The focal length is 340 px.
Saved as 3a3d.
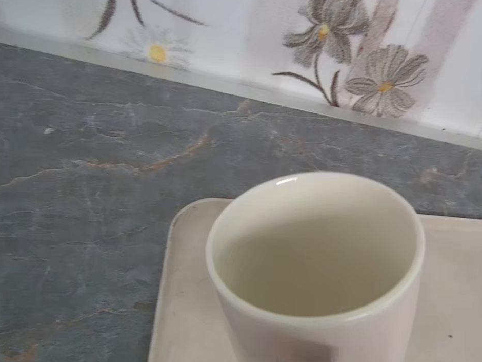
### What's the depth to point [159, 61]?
About 44.3 centimeters

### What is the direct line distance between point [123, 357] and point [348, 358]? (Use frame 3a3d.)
About 20.4 centimeters

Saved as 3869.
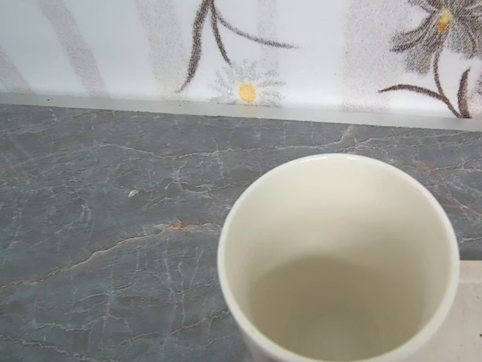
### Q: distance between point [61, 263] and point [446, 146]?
About 29.8 centimeters

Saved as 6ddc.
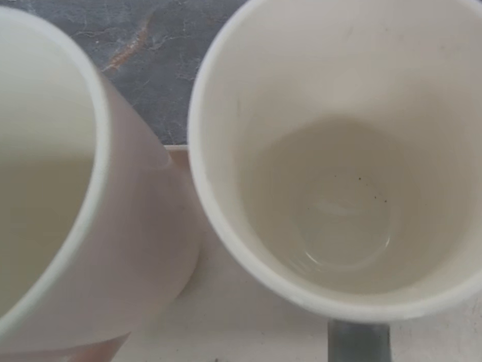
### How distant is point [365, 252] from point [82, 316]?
About 11.4 centimeters

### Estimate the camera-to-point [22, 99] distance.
About 11.4 centimeters

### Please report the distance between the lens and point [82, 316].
About 8.7 centimeters

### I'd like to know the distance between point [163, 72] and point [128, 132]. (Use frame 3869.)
About 7.6 centimeters

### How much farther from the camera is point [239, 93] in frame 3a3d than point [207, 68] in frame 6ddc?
32.9 centimeters

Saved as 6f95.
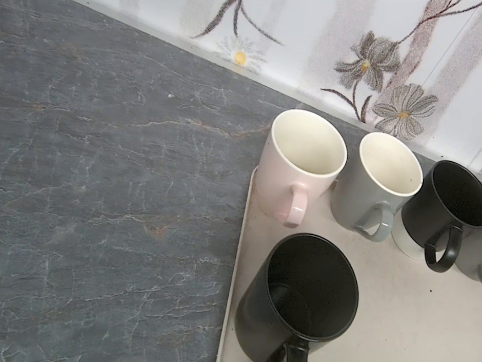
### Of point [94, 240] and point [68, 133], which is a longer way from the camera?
Point [68, 133]

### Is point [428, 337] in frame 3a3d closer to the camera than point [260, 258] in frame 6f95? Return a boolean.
True

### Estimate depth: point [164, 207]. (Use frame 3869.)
About 27.2 centimeters

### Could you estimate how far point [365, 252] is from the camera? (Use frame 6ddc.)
About 15.2 centimeters

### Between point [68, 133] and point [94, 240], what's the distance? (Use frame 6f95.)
About 12.0 centimeters

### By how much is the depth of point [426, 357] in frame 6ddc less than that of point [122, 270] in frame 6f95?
19.7 centimeters

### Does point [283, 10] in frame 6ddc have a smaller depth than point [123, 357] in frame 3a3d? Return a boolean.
True

